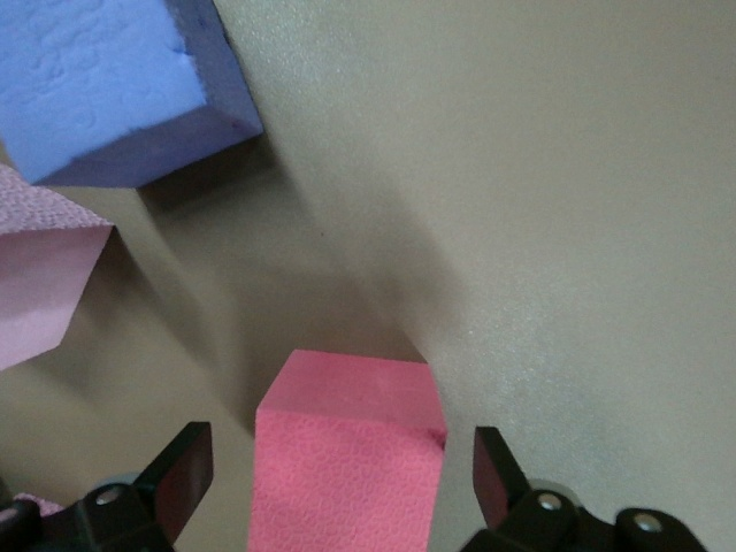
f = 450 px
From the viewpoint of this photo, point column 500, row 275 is 19 centimeters away.
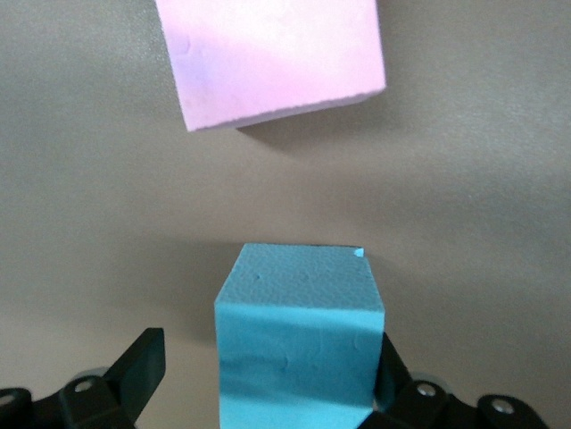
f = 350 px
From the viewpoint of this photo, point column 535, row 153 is 15 centimeters away.
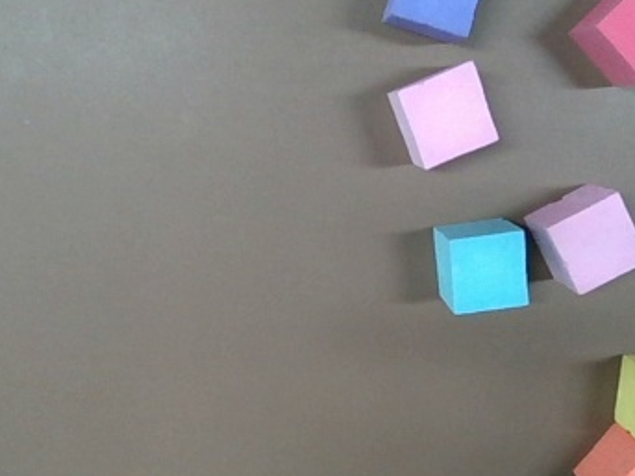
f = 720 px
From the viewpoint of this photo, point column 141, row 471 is 65 centimeters away.
